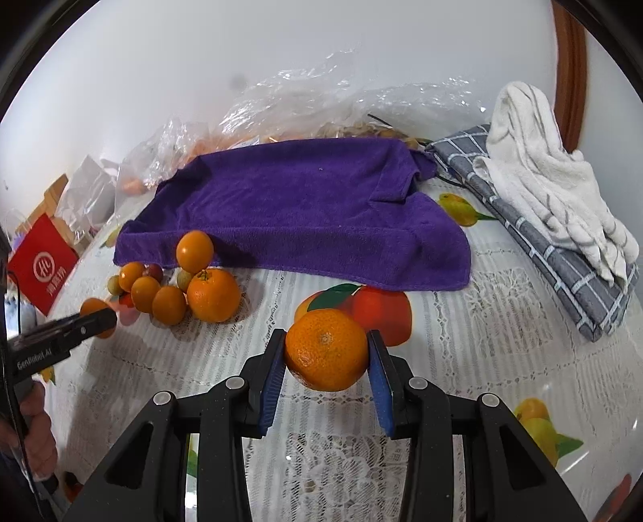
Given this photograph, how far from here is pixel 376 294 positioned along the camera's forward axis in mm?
180

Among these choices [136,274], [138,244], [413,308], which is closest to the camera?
[413,308]

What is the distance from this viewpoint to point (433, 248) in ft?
0.54

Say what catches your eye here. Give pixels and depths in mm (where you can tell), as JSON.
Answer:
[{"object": "white towel", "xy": [543, 177]}, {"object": "grey checked cloth", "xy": [563, 257]}, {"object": "tangerine", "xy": [326, 349], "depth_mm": 94}, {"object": "red package", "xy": [40, 265]}, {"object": "fruit-printed tablecloth", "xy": [462, 361], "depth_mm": 137}]

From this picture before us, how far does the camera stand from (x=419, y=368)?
140 mm

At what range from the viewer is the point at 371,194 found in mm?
254

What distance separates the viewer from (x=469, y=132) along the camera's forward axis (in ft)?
0.91

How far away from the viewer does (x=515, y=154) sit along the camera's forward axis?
0.731 ft

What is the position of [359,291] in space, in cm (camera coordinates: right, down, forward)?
(2.5, 1.3, 18.4)

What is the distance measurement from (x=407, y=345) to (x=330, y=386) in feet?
0.25

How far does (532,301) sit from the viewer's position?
0.502 feet

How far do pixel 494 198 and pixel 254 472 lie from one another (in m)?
0.31

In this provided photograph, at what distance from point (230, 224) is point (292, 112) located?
0.23 meters

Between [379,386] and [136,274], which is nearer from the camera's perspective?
[379,386]

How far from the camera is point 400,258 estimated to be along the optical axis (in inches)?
6.68

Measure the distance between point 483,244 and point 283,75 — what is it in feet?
1.28

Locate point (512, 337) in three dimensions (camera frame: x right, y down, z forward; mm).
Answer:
(136, 47, 140)
